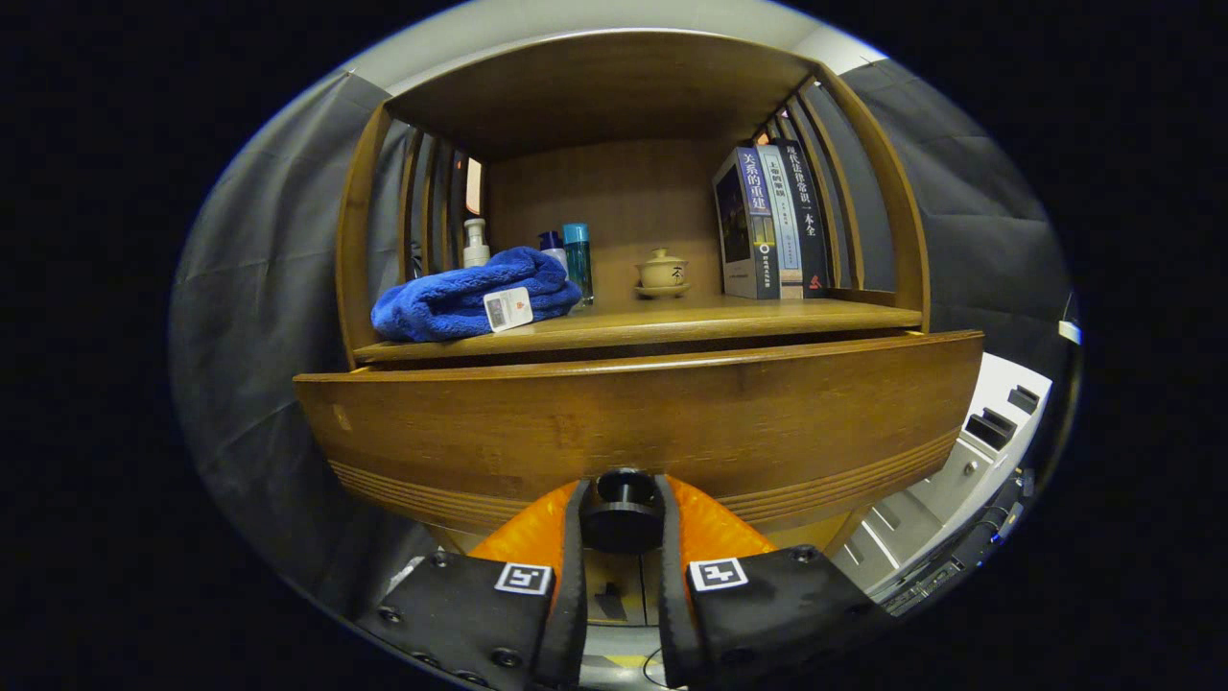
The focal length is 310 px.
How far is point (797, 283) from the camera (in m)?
0.36
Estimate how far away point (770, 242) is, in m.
0.35
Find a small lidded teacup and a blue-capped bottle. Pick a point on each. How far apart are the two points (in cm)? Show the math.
Small lidded teacup: at (662, 272), depth ≈ 46.8 cm
Blue-capped bottle: at (577, 259), depth ≈ 46.3 cm
Gap in the image plane ≈ 13.4 cm
Depth gap = 46.8 − 46.3 = 0.5 cm
Distance = √(gap in the image plane² + depth gap²) = √(13.4² + 0.5²) = 13.4 cm
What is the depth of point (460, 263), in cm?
45.2
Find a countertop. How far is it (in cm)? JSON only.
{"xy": [651, 326], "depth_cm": 21.7}
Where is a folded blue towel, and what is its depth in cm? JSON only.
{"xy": [469, 296], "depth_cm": 23.5}
